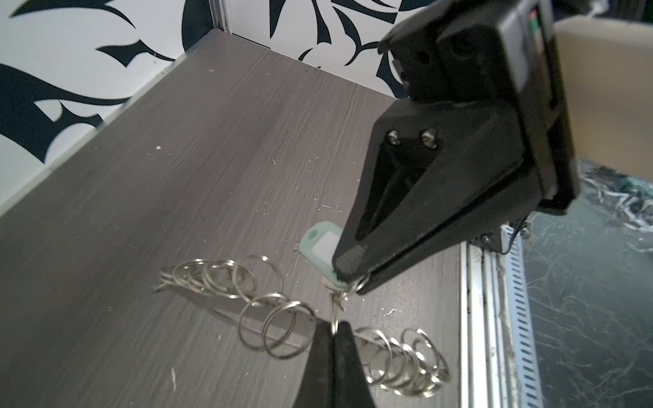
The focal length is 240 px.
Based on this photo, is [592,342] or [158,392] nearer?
[158,392]

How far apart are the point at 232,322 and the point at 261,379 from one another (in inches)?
3.11

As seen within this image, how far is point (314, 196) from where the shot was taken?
46.4 centimetres

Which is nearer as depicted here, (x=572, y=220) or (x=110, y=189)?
(x=110, y=189)

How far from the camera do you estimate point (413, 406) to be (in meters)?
0.33

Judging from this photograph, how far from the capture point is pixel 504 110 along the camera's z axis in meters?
0.07

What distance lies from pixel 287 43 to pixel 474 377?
2.729 ft

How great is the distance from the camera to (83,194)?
1.293ft

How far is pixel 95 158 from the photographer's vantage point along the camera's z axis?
1.398 feet

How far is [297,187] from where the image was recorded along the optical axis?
1.533 feet

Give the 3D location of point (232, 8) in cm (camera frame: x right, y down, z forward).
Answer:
(-26.3, -51.4, 67.4)

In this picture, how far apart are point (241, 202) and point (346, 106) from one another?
1.140 ft

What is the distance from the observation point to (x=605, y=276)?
482 millimetres

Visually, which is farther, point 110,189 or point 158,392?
point 110,189

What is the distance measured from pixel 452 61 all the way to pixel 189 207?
433 millimetres

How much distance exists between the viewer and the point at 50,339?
1.003 feet

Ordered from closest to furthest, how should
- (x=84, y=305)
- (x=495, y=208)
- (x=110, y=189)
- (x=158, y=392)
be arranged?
(x=495, y=208) → (x=158, y=392) → (x=84, y=305) → (x=110, y=189)

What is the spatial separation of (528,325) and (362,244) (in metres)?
0.49

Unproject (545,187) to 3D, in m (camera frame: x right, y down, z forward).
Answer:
(0.085, -0.006, 0.092)

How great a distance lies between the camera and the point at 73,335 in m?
0.31

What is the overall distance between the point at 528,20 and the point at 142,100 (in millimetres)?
637

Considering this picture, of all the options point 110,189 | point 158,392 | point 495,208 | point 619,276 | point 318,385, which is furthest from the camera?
point 619,276

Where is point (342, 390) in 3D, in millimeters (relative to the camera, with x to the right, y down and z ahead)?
(4, 45, 63)
